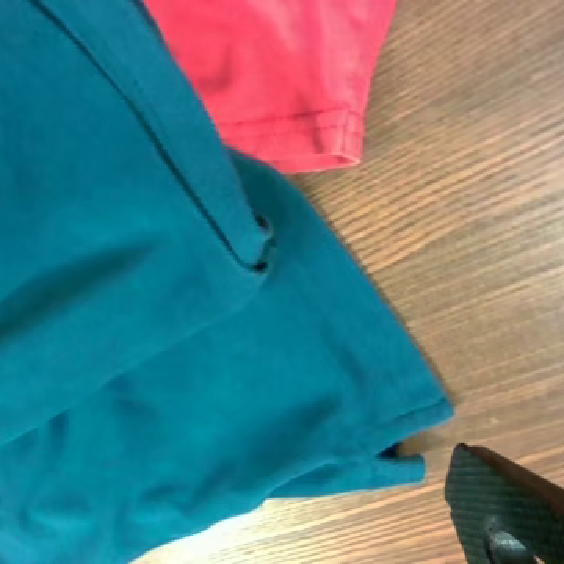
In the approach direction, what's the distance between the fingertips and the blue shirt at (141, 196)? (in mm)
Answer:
111 mm
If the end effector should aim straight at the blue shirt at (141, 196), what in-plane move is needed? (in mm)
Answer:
left by 27 mm, up by 21 mm
